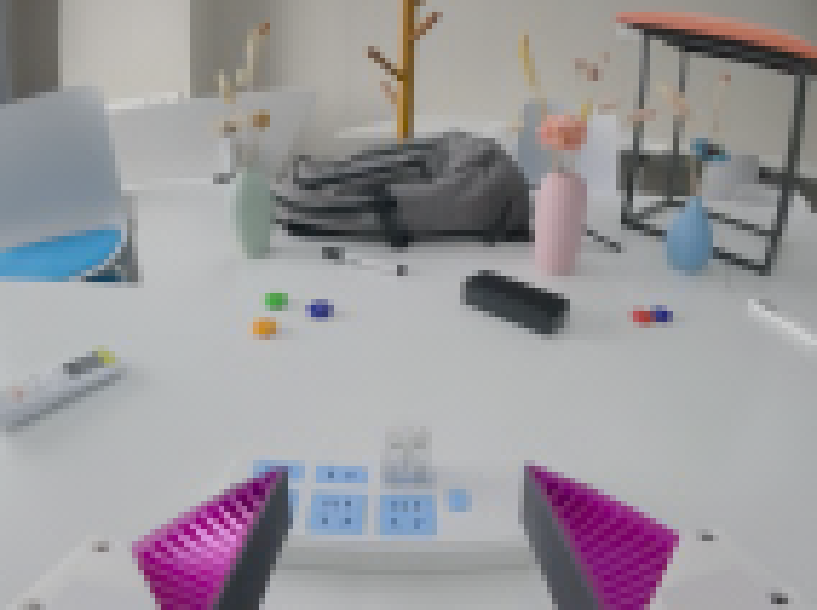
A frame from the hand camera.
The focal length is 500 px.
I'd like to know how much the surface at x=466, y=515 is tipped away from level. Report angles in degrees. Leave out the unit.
1
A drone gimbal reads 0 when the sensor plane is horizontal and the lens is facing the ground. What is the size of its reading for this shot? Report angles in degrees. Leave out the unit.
64
